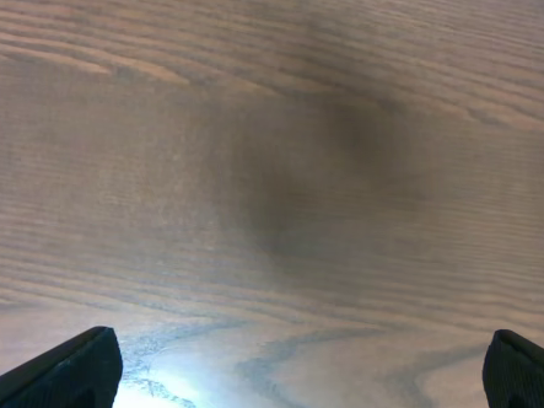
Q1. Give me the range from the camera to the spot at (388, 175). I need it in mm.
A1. 324 mm

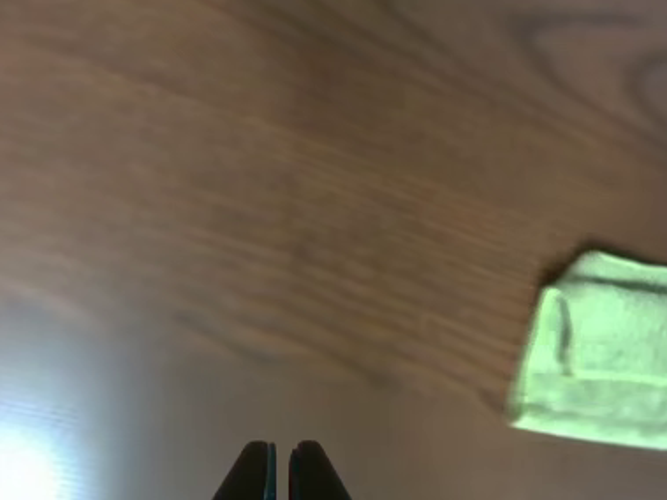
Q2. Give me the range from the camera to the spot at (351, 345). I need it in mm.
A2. 363 mm

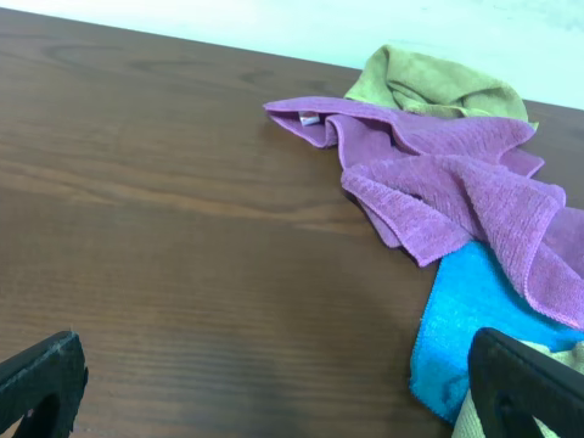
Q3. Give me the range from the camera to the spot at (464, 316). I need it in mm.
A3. 293 mm

